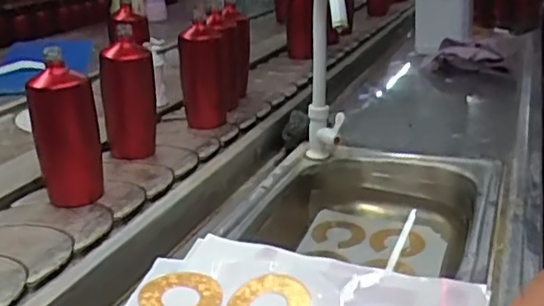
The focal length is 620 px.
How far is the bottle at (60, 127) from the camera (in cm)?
87.2
